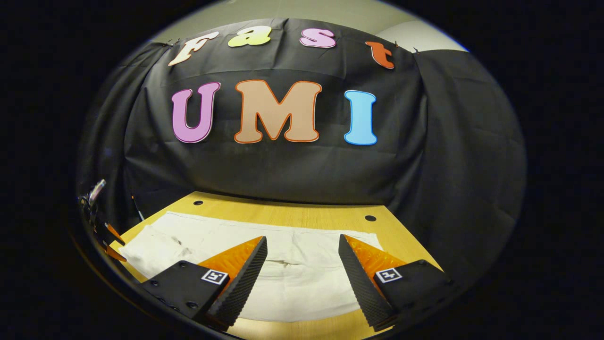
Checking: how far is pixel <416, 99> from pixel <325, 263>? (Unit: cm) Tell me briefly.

A straight line from pixel <416, 99> to pixel <325, 263> would be 97.1 cm long.

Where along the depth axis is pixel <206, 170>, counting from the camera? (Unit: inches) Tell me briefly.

The distance from the camera to pixel <206, 170> is 22.3 in.

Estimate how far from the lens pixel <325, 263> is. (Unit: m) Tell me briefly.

Pixel <325, 263> has a depth from the camera of 0.331 m.

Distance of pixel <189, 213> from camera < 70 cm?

Yes

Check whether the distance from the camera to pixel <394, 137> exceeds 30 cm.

Yes

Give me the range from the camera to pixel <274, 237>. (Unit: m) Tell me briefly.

The distance between the lens and pixel <274, 237> is 0.427 m.

